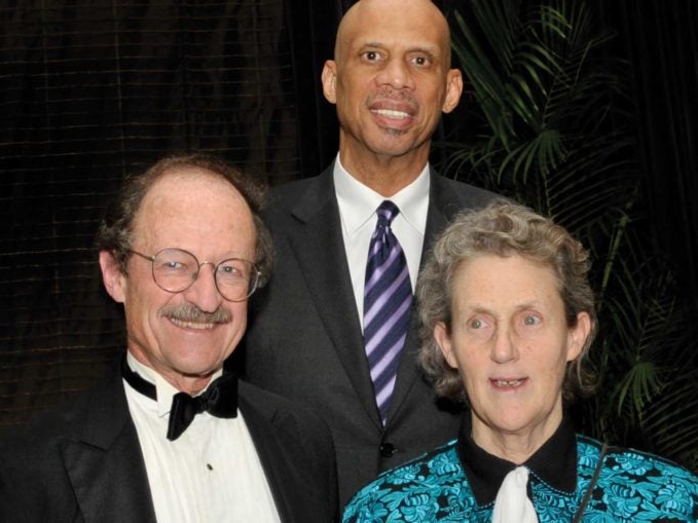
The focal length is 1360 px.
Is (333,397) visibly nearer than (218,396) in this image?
No

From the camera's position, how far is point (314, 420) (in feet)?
9.46

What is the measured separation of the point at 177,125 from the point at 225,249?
2843 millimetres

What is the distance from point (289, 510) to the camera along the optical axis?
260 centimetres

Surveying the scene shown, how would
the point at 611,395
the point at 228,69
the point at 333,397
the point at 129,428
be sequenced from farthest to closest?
the point at 228,69 → the point at 611,395 → the point at 333,397 → the point at 129,428

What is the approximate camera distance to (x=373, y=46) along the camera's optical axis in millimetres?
3347

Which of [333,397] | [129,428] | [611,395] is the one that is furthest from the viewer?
[611,395]

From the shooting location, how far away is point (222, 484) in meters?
2.55

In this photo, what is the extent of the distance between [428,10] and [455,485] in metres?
1.31

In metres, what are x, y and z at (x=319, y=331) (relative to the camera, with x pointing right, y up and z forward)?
(-0.07, -0.16, 3.16)

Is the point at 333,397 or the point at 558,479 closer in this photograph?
the point at 558,479

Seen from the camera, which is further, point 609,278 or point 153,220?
point 609,278

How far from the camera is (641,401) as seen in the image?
4.30 m

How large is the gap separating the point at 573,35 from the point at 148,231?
8.17ft

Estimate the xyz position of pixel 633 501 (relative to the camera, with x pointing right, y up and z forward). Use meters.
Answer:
(0.51, -0.43, 2.44)

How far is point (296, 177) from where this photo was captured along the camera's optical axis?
17.7 feet

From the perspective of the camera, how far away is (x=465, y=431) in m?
2.63

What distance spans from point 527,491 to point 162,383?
71 centimetres

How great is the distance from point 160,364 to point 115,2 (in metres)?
3.05

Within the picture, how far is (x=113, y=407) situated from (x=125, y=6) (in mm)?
3108

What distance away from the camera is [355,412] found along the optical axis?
309cm

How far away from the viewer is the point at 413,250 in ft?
10.8

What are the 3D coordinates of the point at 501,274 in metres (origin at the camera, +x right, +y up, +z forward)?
(0.29, -0.03, 2.58)
